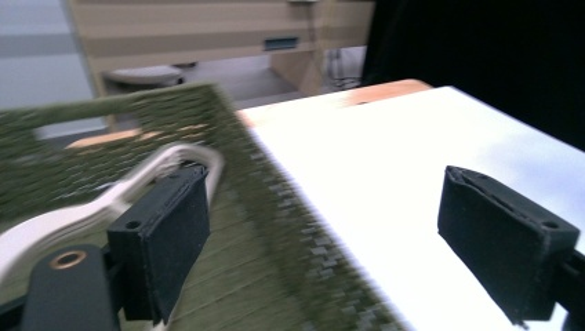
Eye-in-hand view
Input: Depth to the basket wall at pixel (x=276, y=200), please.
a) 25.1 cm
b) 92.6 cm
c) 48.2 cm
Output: a) 25.1 cm
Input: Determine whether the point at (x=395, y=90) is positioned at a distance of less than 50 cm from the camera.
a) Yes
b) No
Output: b) No
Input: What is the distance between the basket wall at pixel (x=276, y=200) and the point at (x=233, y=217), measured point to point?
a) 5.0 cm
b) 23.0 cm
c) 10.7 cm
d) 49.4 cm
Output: c) 10.7 cm
